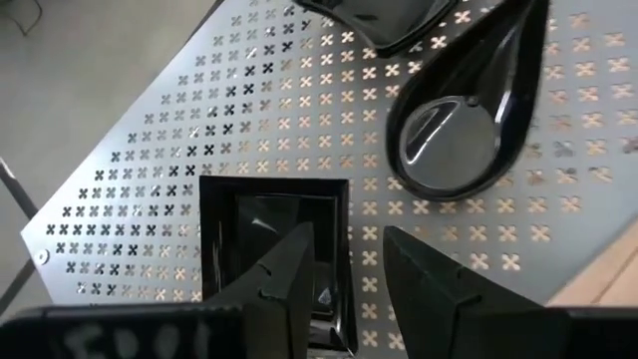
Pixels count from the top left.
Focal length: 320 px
(1) Which of these is closer to the viewer: the grey perforated rack @ x=179, y=130 or the surface at x=572, y=192?
Solution: The surface at x=572, y=192
(2) Give the pixel coordinates of the teardrop plate.
Solution: x=469, y=119
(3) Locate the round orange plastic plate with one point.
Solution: No round orange plastic plate in view
(4) Who's farther from the camera here, the square black plate @ x=258, y=224 or the surface at x=52, y=254?
Solution: The surface at x=52, y=254
